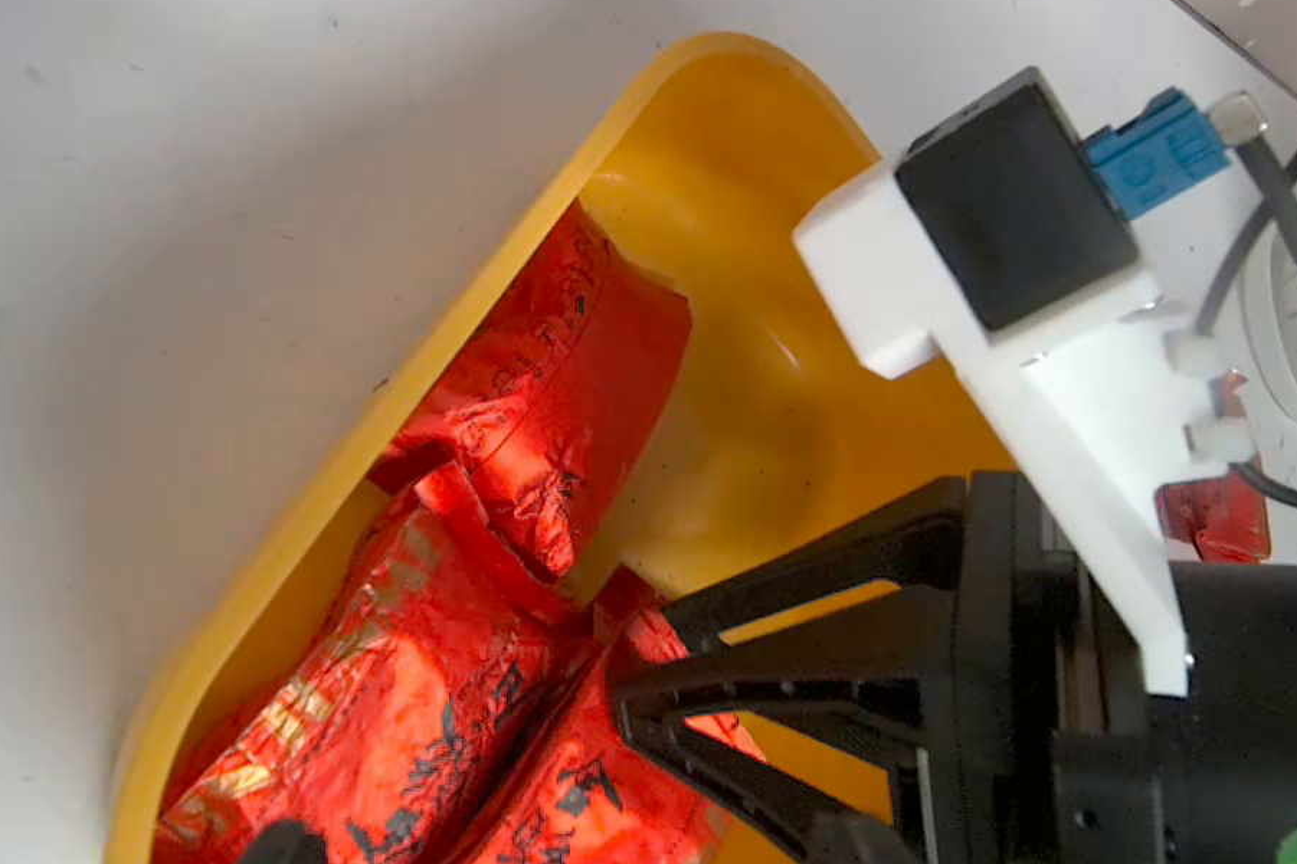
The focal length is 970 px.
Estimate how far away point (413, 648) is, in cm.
19.9
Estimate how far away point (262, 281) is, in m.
0.232
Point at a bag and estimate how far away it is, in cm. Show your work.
Position in the image: (540, 411)
Edge pixels: (483, 501), (628, 265)
Size in the image = √((628 - 483)² + (501 - 265)²) = 277 px
True size ≈ 7.1 cm
Distance = focal length × true size / size in the image = 970 × 7.1 / 277 = 24.9 cm
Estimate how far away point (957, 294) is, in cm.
15.6
